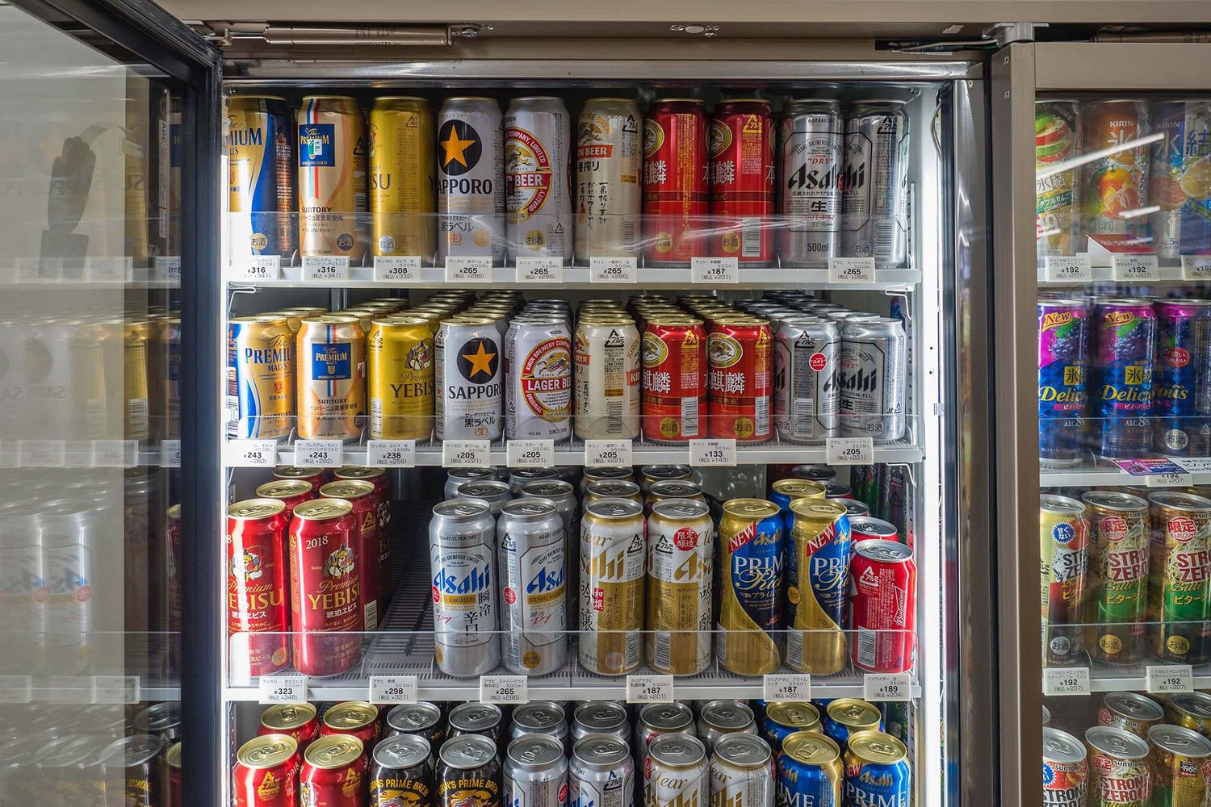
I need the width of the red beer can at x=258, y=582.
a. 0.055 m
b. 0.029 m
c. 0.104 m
a
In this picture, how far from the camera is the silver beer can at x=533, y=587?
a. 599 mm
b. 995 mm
b
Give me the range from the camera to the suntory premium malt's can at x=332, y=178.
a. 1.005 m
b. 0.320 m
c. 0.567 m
a
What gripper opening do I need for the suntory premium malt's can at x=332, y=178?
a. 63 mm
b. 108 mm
a
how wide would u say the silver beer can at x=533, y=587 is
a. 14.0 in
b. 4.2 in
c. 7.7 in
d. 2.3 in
d
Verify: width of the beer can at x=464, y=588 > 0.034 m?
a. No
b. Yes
b
